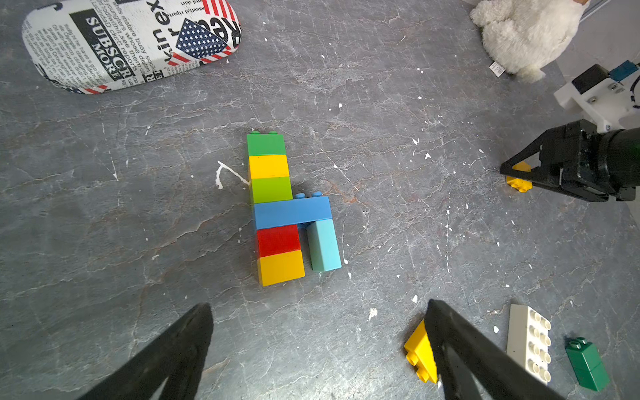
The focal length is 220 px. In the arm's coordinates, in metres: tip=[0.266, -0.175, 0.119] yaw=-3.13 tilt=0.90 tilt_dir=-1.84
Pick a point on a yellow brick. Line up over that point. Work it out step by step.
Yellow brick: pixel (281, 267)
Where the gripper would land: (277, 303)
Offset right in the picture ≈ -0.005 m
Offset up in the picture ≈ 0.024 m
Picture right, in the arm's axes = (cos(yaw), sin(yaw)) = (cos(-3.13), sin(-3.13)) = (-1.000, -0.012)
Picture up, in the arm's axes = (-sin(yaw), cos(yaw)) = (0.012, -1.000)
Move = offset right × picture right + offset up × picture up = -0.005 × (-1.000, -0.012) + 0.024 × (0.012, -1.000) = (0.005, -0.024) m
Target = tip + move = (0.266, -0.175) + (0.005, -0.024) = (0.271, -0.199) m
Distance to move = √(0.005² + (-0.024)²) = 0.025 m
Lined up before moving (within 0.02 m)? 0.025 ≥ 0.02, so no
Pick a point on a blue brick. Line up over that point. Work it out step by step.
Blue brick: pixel (321, 231)
Where the gripper would land: (277, 303)
Offset right in the picture ≈ 0.027 m
Offset up in the picture ≈ 0.052 m
Picture right, in the arm's axes = (cos(yaw), sin(yaw)) = (cos(-3.13), sin(-3.13)) = (-1.000, -0.012)
Picture up, in the arm's axes = (-sin(yaw), cos(yaw)) = (0.012, -1.000)
Move = offset right × picture right + offset up × picture up = 0.027 × (-1.000, -0.012) + 0.052 × (0.012, -1.000) = (-0.026, -0.052) m
Target = tip + move = (0.266, -0.175) + (-0.026, -0.052) = (0.240, -0.227) m
Distance to move = √((-0.026)² + (-0.052)²) = 0.058 m
Lined up before moving (within 0.02 m)? 0.058 ≥ 0.02, so no
